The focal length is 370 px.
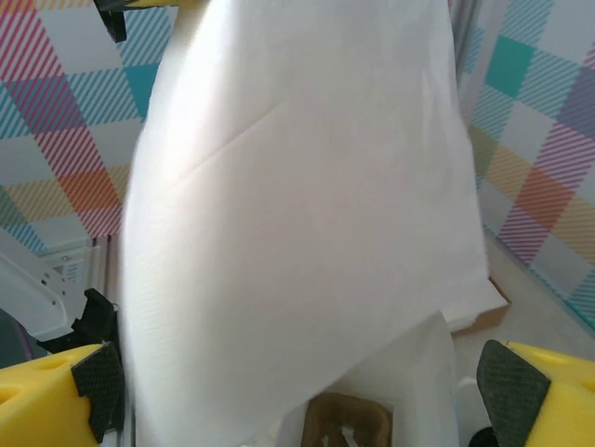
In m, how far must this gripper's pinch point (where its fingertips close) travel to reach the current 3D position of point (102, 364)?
0.047

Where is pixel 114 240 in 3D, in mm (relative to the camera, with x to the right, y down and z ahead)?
(-378, 34, 770)

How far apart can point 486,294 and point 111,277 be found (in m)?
0.665

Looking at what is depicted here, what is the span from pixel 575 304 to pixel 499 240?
178 millimetres

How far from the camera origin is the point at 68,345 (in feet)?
1.503

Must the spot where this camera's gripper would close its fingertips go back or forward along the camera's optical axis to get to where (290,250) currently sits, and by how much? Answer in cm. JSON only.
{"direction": "forward", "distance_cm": 5.5}

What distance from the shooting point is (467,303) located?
1.848 ft

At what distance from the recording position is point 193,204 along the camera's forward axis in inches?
5.09

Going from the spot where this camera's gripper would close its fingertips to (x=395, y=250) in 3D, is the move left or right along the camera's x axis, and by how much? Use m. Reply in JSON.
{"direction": "right", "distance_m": 0.048}

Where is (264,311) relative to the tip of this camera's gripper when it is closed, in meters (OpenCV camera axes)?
(-0.013, -0.001, 0.053)

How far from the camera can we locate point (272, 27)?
5.23 inches

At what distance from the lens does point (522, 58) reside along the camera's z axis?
628 millimetres

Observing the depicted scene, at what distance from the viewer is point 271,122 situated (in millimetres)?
136

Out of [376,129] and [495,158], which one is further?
[495,158]

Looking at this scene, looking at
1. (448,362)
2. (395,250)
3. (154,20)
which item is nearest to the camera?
(395,250)

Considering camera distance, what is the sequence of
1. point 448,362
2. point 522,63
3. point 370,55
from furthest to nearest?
point 522,63, point 448,362, point 370,55

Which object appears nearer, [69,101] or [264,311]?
[264,311]

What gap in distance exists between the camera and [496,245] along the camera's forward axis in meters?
0.747

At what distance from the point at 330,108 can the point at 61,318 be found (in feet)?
1.437

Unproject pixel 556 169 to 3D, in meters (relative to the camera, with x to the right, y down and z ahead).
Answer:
(0.446, -0.094, 0.613)

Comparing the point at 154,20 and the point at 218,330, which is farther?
the point at 154,20

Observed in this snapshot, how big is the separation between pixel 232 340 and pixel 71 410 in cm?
7.2

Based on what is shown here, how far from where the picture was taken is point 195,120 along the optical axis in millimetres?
128

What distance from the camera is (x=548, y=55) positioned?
0.584 m

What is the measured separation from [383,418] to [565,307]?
41.3 centimetres

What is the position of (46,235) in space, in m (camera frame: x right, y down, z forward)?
(-0.497, 0.021, 0.728)

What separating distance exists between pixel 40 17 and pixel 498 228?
2.885 ft
